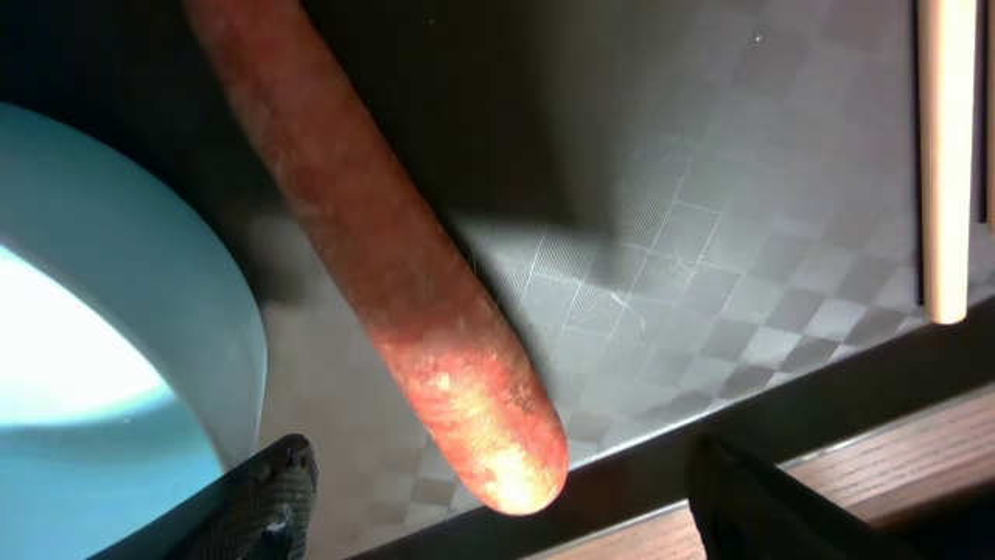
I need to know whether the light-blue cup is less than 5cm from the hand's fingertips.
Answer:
No.
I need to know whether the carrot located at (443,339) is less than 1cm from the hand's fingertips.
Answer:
No.
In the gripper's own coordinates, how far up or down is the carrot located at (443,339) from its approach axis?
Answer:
2.1cm up.
